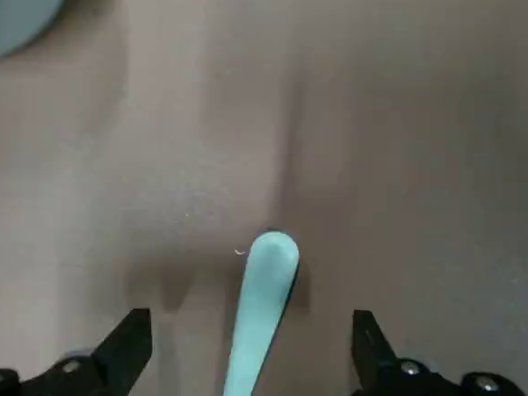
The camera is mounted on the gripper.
hmm, the small bowl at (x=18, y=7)... left of my hand or right? Answer in a sentence. Answer: In this image, the small bowl sits on the gripper's left.
tell me up or down in the wrist image to point at the small bowl
Answer in a sentence. Answer: The gripper, to aim squarely at the small bowl, must move in the image up.
